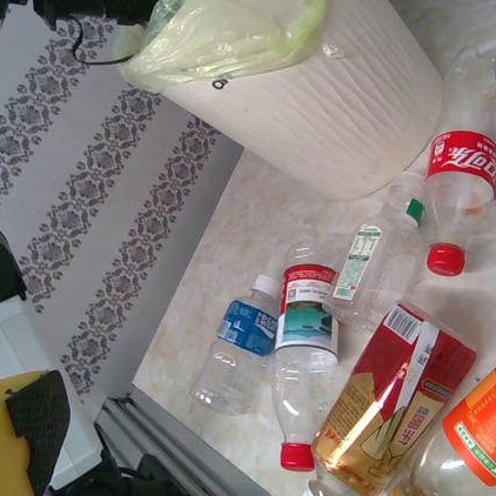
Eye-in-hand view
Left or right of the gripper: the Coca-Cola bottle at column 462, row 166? Right.
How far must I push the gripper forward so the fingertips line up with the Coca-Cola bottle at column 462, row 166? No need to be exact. 31 centimeters.
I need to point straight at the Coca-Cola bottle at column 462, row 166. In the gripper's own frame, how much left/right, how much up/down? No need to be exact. Right: 15 centimeters / down: 6 centimeters.
